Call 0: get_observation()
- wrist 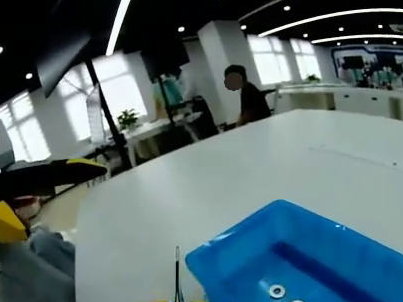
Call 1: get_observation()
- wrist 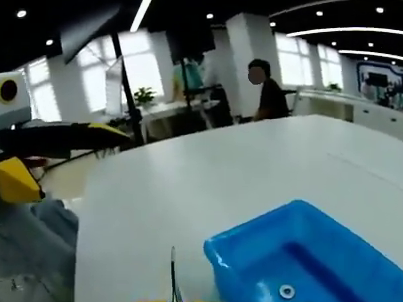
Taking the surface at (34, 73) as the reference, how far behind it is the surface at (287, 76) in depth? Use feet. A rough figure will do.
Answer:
5 ft.
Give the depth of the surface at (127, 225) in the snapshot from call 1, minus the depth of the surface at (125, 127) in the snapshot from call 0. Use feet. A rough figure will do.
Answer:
-9 ft.
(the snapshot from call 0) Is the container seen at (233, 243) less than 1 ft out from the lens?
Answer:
Yes.
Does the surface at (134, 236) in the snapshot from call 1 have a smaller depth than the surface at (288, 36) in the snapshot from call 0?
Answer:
Yes.
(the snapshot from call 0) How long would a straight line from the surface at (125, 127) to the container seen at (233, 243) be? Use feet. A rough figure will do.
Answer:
10 ft.
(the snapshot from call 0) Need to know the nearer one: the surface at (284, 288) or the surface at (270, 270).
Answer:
The surface at (284, 288).
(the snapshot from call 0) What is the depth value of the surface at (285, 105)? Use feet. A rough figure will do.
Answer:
9 ft.
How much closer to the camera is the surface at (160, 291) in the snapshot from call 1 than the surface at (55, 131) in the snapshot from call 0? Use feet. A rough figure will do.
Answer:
11 ft.
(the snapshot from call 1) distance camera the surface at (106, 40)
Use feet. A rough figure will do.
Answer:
12 ft.
